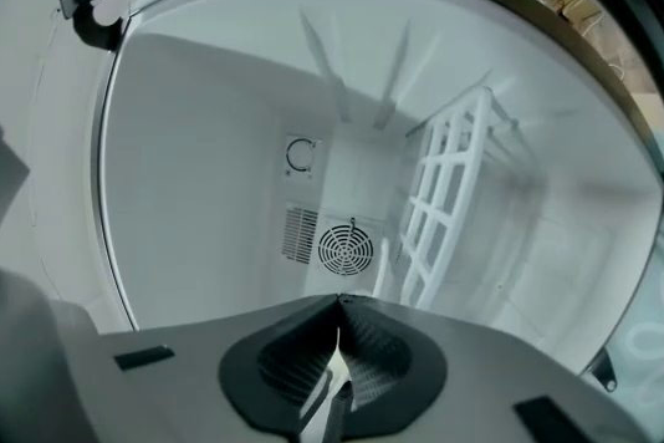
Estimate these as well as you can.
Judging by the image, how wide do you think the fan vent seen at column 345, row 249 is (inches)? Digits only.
3.2
